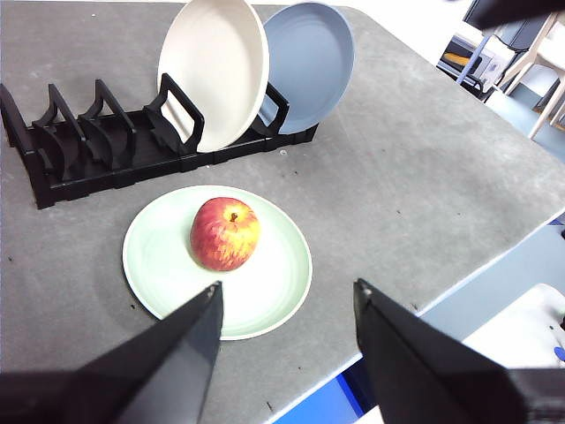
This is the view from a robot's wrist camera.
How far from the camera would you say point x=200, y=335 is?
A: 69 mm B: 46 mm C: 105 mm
C
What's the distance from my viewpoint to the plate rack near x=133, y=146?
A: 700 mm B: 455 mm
B
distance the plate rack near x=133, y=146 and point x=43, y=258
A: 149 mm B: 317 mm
A
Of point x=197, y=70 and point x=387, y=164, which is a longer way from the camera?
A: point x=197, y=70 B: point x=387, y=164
B
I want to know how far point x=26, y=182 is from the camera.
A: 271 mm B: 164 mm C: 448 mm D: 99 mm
C
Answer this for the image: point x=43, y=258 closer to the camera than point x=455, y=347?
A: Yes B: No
B
